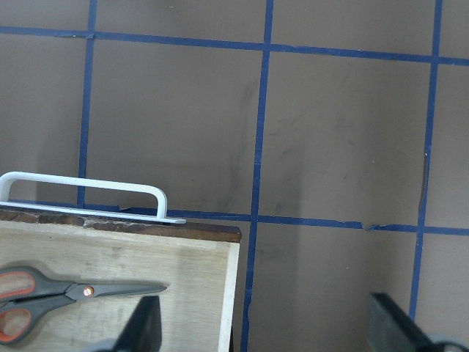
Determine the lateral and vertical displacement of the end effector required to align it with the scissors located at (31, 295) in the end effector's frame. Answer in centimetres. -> 22.5 left, then 8.3 down
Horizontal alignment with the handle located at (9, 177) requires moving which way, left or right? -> left
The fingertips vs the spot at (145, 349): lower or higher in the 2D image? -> Higher
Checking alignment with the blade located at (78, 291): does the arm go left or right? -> left
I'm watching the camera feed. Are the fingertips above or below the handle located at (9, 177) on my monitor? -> Below
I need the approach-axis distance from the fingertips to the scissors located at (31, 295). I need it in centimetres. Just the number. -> 18.5
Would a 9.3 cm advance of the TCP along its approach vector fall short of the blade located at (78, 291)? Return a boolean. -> True
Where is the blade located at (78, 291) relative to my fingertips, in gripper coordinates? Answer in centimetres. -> 17.8 left, then 8.1 down, then 19.0 forward
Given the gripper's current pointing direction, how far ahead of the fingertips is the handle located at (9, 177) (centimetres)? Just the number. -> 17.5
